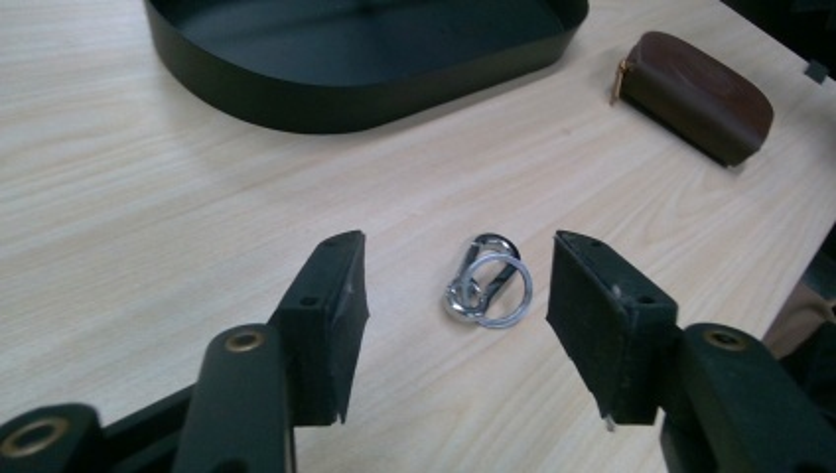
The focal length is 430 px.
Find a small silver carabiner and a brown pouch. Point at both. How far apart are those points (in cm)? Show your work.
Small silver carabiner: pixel (468, 298), depth ~ 17.5 cm
Brown pouch: pixel (675, 81), depth ~ 28.0 cm
Difference across the image ~ 19.7 cm
Depth difference = 28.0 - 17.5 = 10.5 cm
Distance = sqrt(difference across the image**2 + depth difference**2) = sqrt(19.7**2 + 10.5**2) = 22.3 cm
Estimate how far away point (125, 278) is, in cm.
14.5
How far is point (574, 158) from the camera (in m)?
0.250
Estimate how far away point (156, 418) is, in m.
0.063
